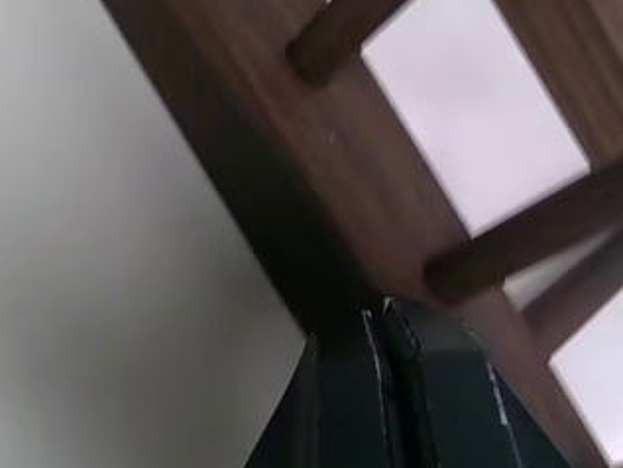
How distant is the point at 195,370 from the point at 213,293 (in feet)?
0.04

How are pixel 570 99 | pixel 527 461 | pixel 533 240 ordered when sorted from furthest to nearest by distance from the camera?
pixel 570 99, pixel 533 240, pixel 527 461

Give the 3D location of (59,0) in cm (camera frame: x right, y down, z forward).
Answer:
(-3.8, -3.5, 11.8)

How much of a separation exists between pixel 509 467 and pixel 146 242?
64 millimetres

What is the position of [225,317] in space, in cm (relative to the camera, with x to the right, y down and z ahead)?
(-1.2, 1.2, 11.1)

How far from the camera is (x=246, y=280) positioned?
0.375 feet

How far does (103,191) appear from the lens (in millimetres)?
110

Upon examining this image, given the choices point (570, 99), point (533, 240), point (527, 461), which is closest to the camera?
point (527, 461)

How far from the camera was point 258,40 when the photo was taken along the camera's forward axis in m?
0.12

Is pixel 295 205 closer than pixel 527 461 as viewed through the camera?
No

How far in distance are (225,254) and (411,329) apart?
0.128 ft

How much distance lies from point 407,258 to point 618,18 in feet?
0.34

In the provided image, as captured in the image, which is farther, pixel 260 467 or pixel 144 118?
pixel 144 118

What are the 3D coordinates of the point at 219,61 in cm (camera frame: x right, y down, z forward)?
(-1.3, -2.5, 11.5)

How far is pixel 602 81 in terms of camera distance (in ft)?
0.59

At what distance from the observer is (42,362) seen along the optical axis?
96mm

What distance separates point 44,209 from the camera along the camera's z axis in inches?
4.11

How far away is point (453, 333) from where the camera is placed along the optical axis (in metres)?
0.08

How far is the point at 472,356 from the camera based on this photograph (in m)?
0.08

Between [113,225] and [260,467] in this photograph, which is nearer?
[260,467]

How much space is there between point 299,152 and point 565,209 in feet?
0.13

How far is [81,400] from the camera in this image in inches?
3.80
